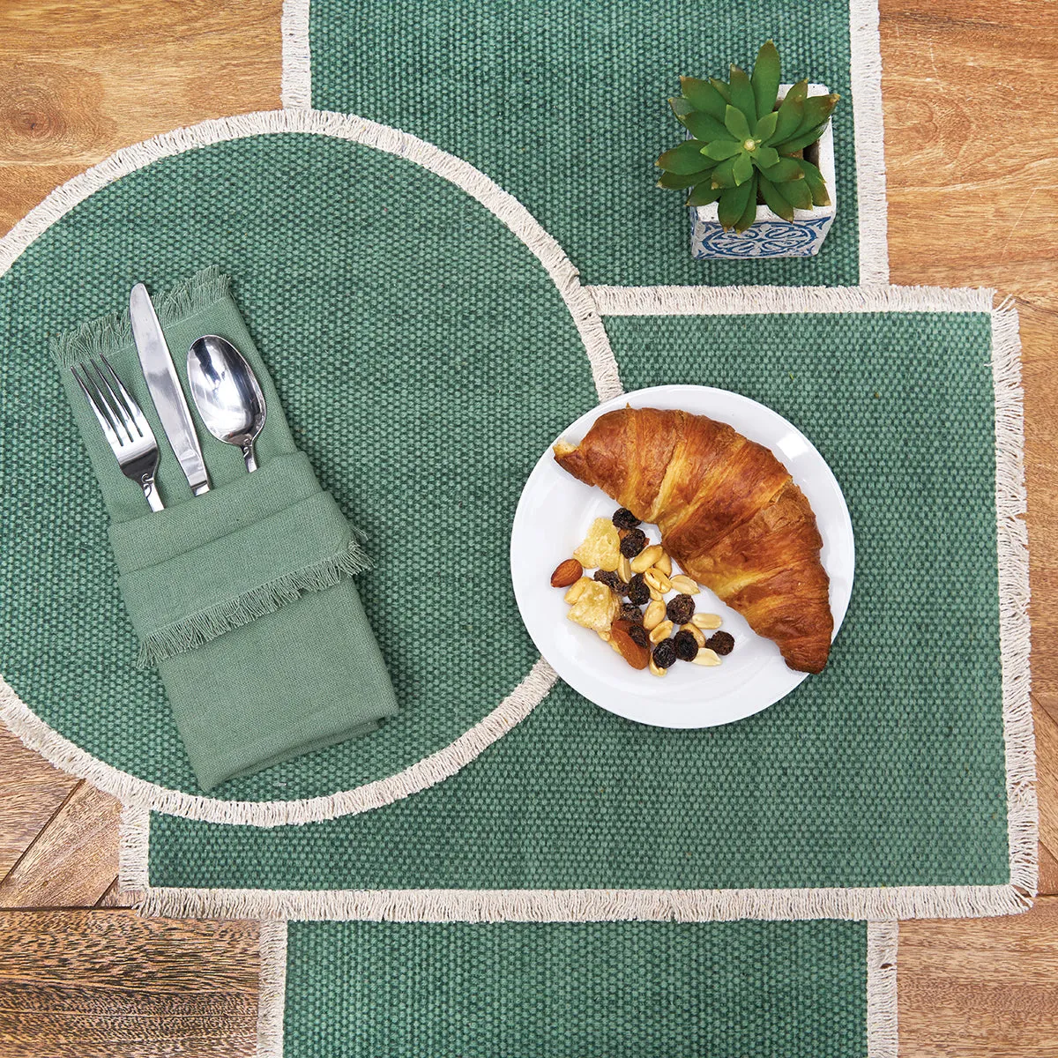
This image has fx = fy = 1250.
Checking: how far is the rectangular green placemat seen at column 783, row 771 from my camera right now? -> ~68.0 cm
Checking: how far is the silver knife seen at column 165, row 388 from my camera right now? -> ~67.6 cm
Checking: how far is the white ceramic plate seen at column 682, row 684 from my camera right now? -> ~66.1 cm
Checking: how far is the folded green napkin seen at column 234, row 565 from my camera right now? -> ~65.8 cm
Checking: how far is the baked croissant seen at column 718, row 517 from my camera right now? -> ~63.4 cm
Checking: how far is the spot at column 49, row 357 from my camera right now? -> ~69.6 cm
